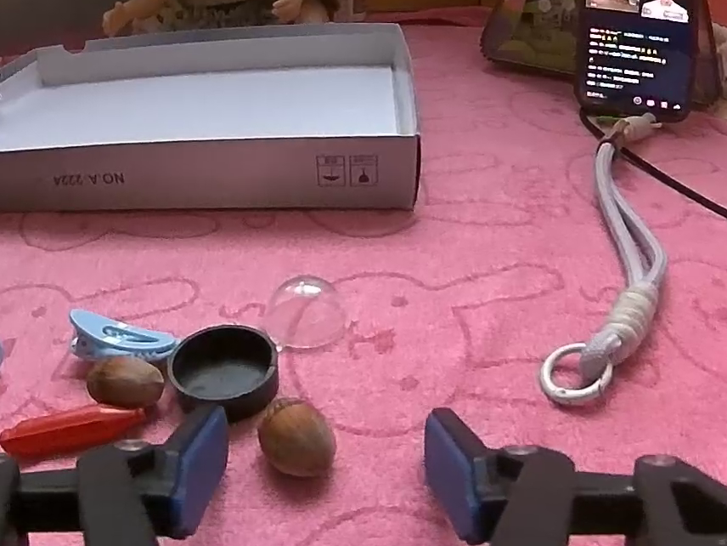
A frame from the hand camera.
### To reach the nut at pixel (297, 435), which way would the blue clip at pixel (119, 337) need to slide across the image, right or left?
right

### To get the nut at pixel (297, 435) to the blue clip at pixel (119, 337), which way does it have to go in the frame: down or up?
up

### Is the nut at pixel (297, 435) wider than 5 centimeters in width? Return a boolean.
false

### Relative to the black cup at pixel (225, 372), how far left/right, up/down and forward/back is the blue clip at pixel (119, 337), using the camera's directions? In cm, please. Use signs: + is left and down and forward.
3.6, -1.0, 0.3

